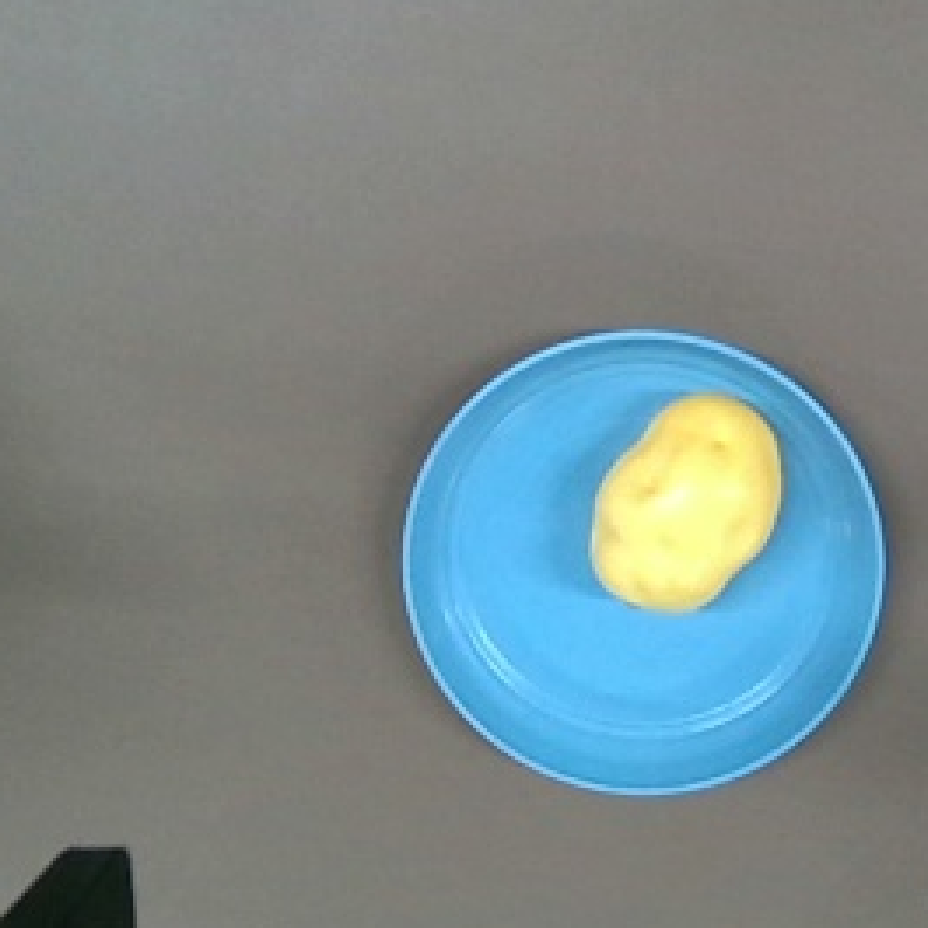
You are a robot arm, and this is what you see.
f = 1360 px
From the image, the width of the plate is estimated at 20 centimeters.
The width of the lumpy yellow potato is 9 centimeters.
